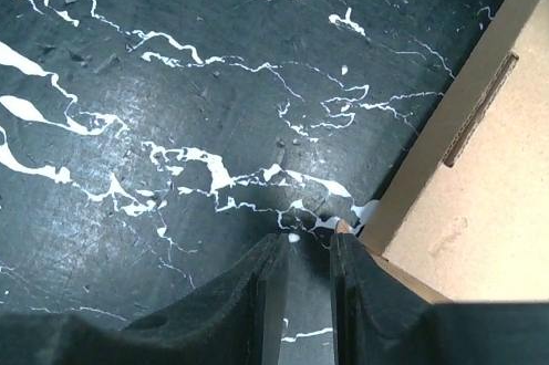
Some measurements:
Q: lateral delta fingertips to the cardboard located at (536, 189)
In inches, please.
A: Right: 3.4 in.
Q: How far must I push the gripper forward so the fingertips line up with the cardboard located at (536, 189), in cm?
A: 2.3 cm.
